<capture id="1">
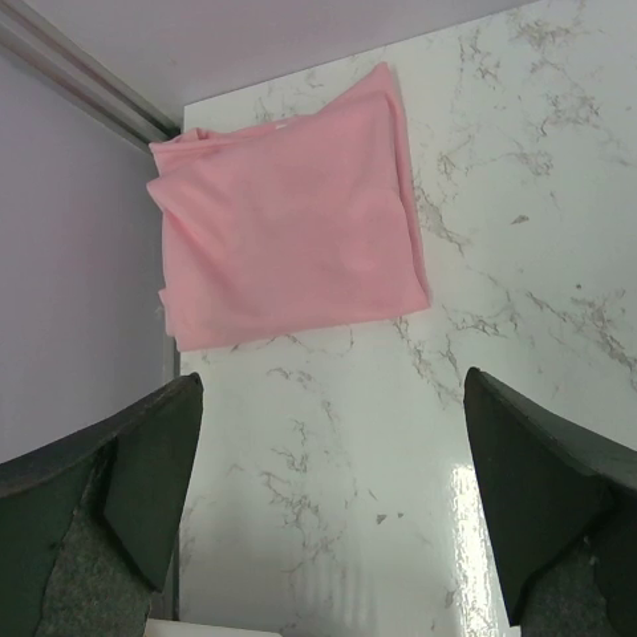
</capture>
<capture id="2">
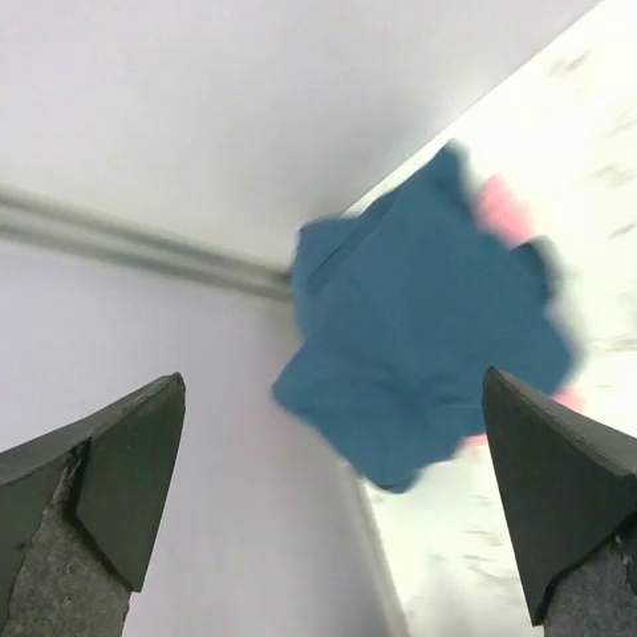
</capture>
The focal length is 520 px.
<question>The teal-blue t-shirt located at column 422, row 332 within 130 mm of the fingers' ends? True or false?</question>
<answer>false</answer>
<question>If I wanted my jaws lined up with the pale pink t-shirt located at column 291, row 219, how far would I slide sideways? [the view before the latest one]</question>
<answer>33 mm to the left</answer>
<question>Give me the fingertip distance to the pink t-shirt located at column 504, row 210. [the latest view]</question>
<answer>314 mm</answer>
